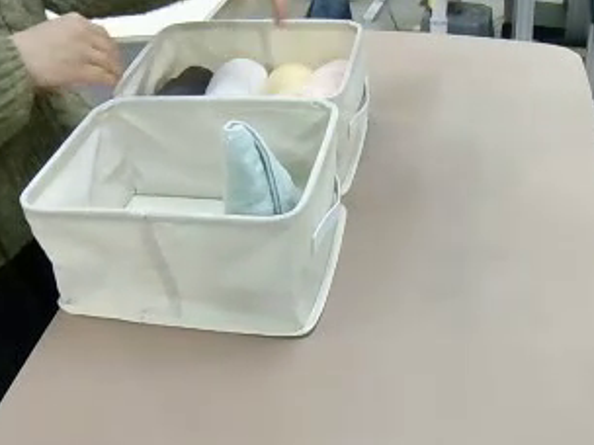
estimated 3D distance, the spot at (170, 274) to the spot at (532, 211) ... 42.6 cm
line length the spot at (10, 346) to the spot at (102, 246) ... 32.1 cm
3D dist the spot at (575, 151) to the spot at (16, 440) ... 76.3 cm
the spot at (170, 274) z distance from camera ... 64.9 cm
the spot at (237, 250) camera depth ... 61.3 cm
